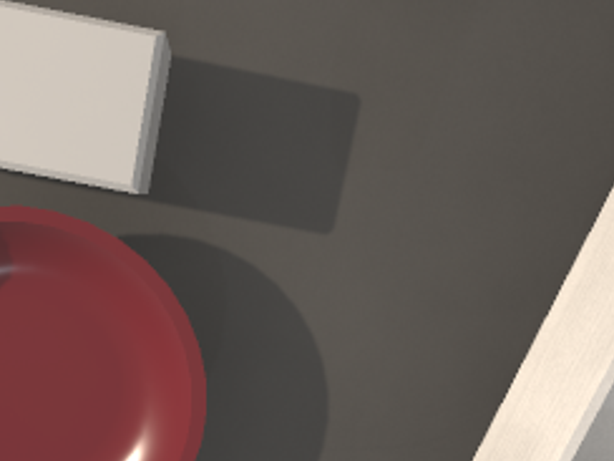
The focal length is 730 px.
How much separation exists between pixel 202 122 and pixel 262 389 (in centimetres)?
5.9

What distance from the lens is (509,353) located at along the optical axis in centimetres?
16.4

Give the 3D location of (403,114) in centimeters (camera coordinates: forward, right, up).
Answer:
(15.9, 1.9, 2.3)

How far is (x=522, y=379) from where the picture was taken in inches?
6.37

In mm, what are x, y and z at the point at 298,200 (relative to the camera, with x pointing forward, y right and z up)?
(157, -2, 6)

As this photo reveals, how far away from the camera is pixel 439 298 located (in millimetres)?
162

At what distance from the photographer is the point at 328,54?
15.7 cm

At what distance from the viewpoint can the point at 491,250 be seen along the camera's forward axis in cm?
16.3

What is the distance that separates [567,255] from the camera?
6.49 inches

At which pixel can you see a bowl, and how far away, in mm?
[16, 389], 147 mm

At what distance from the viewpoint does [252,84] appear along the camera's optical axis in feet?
0.508

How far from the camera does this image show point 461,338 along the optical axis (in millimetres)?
163
